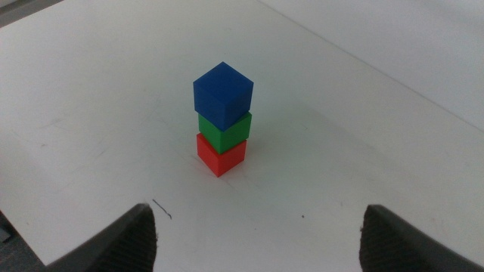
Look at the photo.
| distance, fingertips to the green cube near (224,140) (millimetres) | 314 |
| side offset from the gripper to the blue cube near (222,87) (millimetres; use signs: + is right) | -30 |
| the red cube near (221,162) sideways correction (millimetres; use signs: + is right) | -37 |
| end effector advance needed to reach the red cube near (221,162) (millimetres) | 326 |
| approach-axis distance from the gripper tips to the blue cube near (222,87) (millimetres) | 278 |
